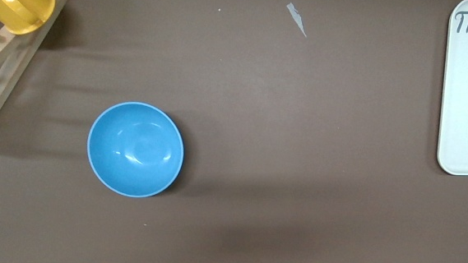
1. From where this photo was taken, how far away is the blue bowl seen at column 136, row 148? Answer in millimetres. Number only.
486
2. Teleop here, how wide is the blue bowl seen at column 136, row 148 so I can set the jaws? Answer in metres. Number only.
0.133
